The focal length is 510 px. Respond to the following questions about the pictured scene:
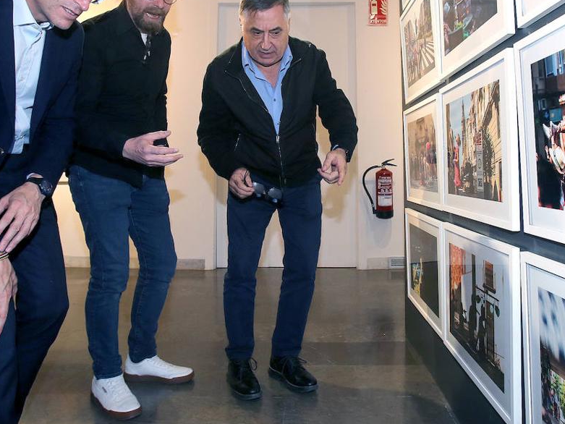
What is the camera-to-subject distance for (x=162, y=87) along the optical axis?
7.09ft

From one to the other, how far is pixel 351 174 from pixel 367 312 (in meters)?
1.83

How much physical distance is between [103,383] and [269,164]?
106 centimetres

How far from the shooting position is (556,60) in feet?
3.33

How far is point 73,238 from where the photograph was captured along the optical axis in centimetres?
519

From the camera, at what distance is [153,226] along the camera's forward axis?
82.4 inches

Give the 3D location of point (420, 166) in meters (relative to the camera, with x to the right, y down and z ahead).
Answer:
(0.62, -0.21, 2.26)

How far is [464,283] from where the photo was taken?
169 centimetres

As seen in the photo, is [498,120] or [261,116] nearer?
[498,120]

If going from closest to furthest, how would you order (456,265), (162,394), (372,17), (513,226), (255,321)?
(513,226) → (456,265) → (162,394) → (255,321) → (372,17)

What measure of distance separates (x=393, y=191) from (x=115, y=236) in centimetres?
341

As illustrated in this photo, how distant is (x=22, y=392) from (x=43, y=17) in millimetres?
1050

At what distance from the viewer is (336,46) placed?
4926 mm

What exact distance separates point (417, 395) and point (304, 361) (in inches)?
19.7

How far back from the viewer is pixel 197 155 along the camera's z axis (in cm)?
497

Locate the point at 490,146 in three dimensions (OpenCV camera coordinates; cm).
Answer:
(57, -18, 139)

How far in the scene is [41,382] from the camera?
2.30 metres

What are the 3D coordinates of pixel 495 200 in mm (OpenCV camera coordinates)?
(579, -34, 1383)

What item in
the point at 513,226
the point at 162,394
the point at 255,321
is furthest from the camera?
the point at 255,321

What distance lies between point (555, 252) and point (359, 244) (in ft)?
12.5

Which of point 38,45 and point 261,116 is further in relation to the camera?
point 261,116

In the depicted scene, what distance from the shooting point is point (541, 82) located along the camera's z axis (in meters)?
1.10

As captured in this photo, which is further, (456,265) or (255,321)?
(255,321)
